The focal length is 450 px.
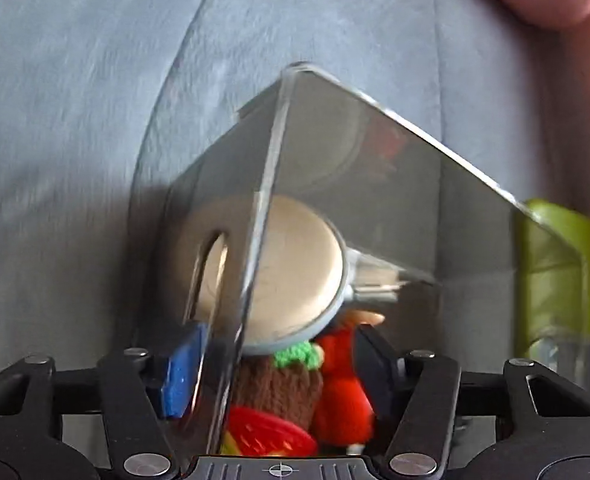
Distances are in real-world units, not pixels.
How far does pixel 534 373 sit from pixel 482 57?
566mm

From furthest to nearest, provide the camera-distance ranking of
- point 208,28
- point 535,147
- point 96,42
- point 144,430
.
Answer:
point 535,147, point 208,28, point 96,42, point 144,430

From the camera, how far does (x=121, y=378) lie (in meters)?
0.08

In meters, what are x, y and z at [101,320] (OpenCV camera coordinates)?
(-0.105, 0.044, 0.228)

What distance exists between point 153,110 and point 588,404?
268 mm

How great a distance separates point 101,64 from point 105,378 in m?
0.23

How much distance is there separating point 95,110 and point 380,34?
0.31 m

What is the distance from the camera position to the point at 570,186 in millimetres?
577

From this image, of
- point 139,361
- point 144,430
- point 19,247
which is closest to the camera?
point 144,430

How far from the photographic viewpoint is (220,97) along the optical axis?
0.972 feet

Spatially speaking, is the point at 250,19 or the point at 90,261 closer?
the point at 90,261

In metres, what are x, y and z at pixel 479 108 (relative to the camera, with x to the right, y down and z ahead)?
(0.225, -0.157, 0.498)

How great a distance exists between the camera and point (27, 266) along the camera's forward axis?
0.21 meters

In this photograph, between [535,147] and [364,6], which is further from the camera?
[535,147]

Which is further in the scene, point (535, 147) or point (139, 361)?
point (535, 147)

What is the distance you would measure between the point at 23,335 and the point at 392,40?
0.43m

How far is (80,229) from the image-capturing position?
0.749 ft

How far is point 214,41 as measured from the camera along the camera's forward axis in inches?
11.89

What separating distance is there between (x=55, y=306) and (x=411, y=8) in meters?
0.48

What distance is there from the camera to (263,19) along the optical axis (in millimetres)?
335

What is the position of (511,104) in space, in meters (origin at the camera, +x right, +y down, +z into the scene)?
(0.304, -0.185, 0.559)

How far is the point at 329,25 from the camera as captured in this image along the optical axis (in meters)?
0.38

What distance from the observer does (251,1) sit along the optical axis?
0.33 m
